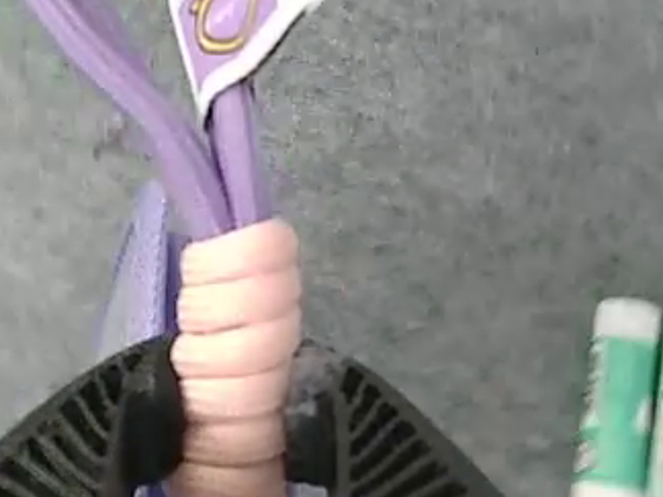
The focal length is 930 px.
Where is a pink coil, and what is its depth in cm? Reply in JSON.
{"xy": [232, 360], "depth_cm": 11.5}
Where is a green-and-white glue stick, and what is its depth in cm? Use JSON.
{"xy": [614, 426], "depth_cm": 28.6}
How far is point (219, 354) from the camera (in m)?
0.116
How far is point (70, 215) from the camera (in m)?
0.349
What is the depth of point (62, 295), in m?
0.342
